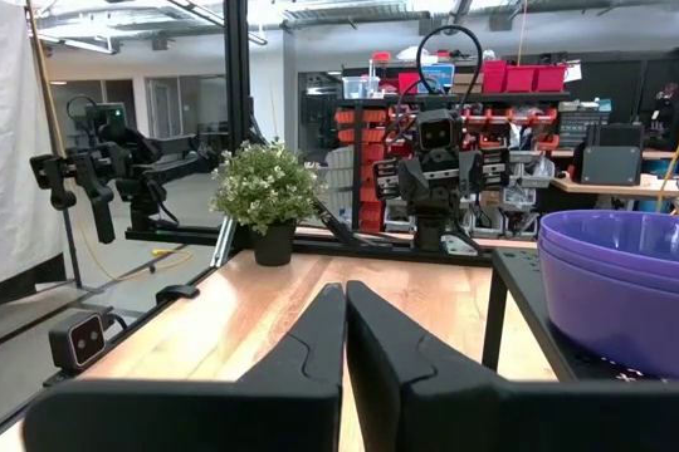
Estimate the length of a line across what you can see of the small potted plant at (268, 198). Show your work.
Actual size ~ 13.9 cm
Edge pixels: (239, 223), (306, 167)
Size in pixels = sqrt((306 - 239)**2 + (223 - 167)**2) = 87 px
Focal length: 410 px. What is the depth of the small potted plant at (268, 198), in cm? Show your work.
Distance = focal length * actual size / size in pixels = 410 * 13.9 / 87 = 65.5 cm
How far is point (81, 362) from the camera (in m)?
0.418
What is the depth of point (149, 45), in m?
4.282
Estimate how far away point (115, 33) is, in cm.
424.6
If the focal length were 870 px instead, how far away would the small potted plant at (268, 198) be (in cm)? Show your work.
Distance = focal length * actual size / size in pixels = 870 * 13.9 / 87 = 139.0 cm
